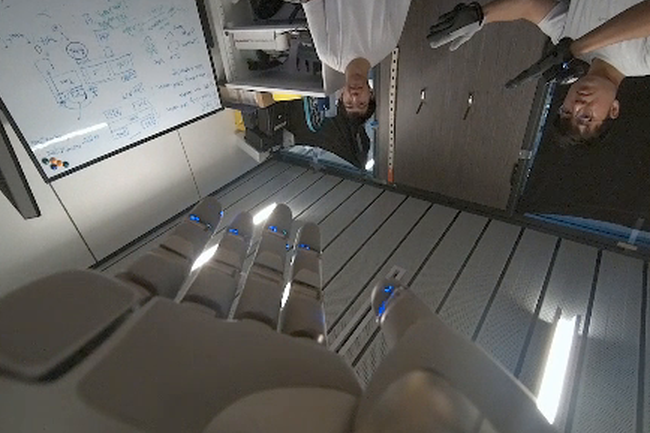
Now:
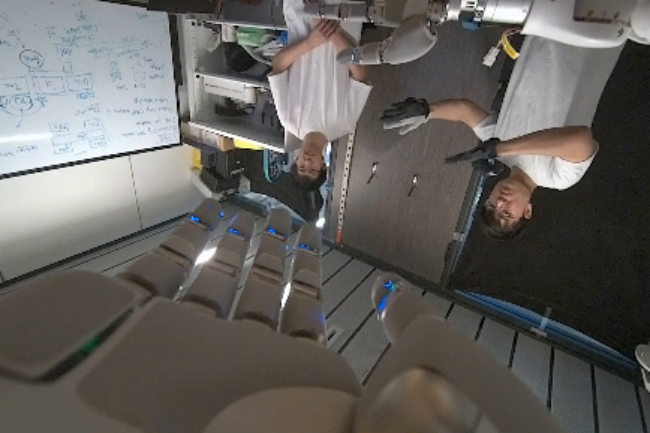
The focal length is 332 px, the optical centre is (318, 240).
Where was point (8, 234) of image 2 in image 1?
[91, 219]
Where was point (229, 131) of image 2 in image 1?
[266, 85]
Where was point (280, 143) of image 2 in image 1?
[319, 87]
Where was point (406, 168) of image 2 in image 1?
[460, 88]
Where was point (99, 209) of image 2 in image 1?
[161, 185]
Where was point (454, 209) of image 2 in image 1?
[519, 124]
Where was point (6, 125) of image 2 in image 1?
[70, 120]
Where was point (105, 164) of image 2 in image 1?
[158, 141]
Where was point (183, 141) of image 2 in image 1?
[224, 105]
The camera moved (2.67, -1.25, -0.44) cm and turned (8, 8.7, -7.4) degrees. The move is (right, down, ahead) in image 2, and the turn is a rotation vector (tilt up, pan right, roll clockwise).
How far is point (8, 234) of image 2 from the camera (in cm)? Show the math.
In image 1: (91, 219)
Lens distortion: small
Corrected for the turn = (91, 219) rotated by (-8, -8.7, 7.4) degrees = (12, 229)
Disparity in y = 229 - 234 = -5 px, too small to triangulate
Estimated depth: about 189.7 cm
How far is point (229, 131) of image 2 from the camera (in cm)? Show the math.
In image 1: (266, 85)
Lens distortion: small, but non-square pixels can throw off triangulation
Estimated depth: about 222.9 cm
